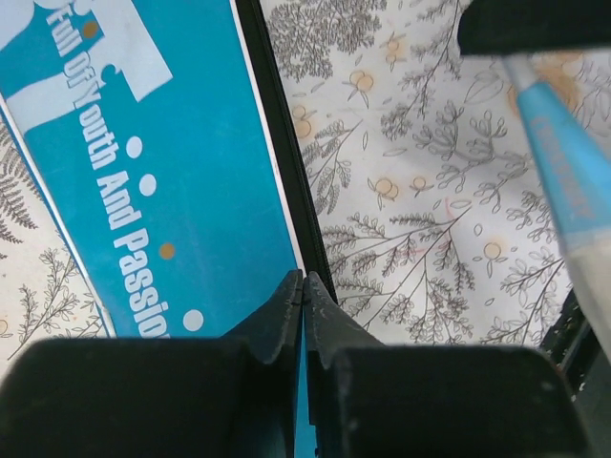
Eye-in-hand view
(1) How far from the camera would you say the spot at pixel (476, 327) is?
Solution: 199 mm
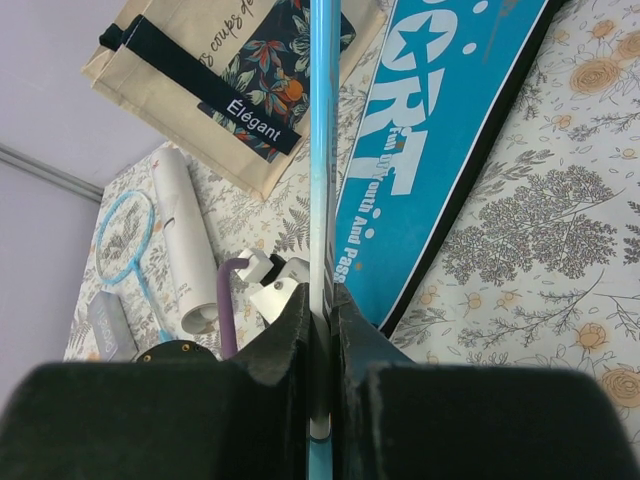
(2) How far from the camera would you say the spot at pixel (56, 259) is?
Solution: 907 mm
